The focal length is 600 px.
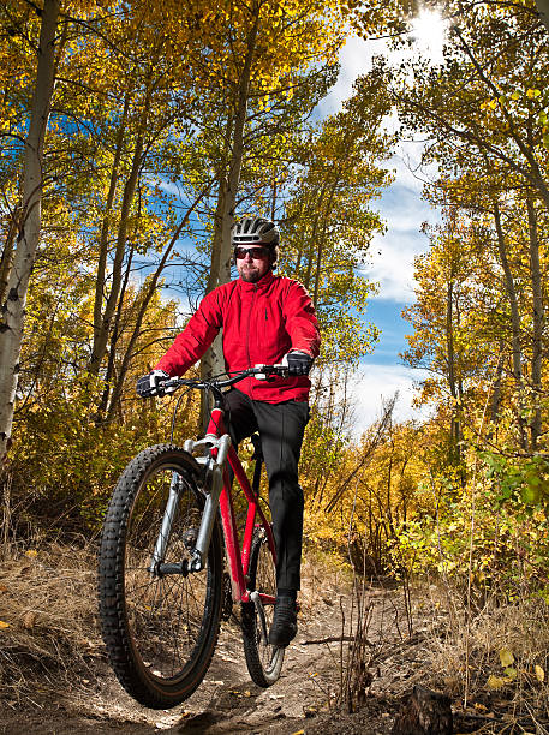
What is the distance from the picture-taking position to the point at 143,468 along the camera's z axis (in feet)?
7.73

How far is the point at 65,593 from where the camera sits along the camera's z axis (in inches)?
159

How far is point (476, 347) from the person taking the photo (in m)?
15.9

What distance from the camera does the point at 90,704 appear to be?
3227mm

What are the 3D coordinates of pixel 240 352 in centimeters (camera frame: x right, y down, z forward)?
(-19, -9, 342)

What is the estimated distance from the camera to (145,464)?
2.39 m

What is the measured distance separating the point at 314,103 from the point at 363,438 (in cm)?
1815

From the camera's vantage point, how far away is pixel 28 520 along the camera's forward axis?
6.02 metres

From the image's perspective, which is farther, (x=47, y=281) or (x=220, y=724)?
(x=47, y=281)

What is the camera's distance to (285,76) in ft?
31.7

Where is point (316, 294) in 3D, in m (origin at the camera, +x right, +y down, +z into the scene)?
(1.11, -1.92, 15.73)

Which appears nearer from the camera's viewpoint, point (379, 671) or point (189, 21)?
point (379, 671)

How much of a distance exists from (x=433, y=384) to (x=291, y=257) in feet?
31.3

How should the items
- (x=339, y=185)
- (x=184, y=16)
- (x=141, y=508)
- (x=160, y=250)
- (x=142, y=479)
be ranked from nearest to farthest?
(x=142, y=479) < (x=141, y=508) < (x=184, y=16) < (x=160, y=250) < (x=339, y=185)

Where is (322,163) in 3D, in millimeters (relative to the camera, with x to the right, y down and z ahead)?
(1057, -4479, 13117)

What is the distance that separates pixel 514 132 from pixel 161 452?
10.6 meters

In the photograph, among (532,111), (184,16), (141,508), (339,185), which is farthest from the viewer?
(339,185)

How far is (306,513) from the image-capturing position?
405 inches

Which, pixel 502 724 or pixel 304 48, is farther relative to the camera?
pixel 304 48

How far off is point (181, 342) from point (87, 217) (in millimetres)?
11003

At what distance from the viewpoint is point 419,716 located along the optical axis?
230 cm

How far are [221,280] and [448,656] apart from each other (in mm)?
5531

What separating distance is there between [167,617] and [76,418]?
287cm
